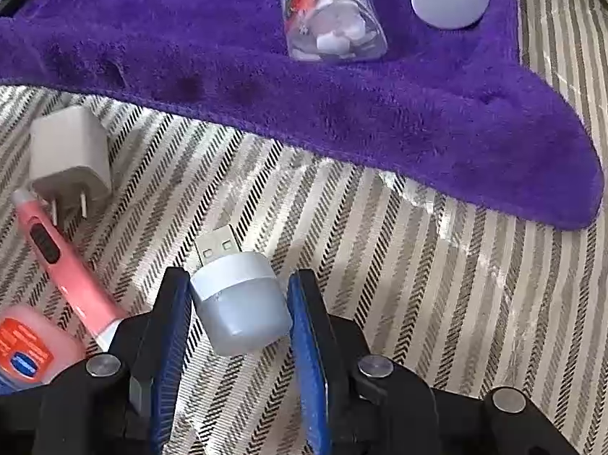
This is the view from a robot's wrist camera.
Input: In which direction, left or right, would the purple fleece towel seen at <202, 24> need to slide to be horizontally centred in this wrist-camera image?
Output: Right.
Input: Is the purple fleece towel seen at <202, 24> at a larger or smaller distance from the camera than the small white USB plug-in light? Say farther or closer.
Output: Farther.
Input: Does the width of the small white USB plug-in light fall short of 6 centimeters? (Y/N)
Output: Y.
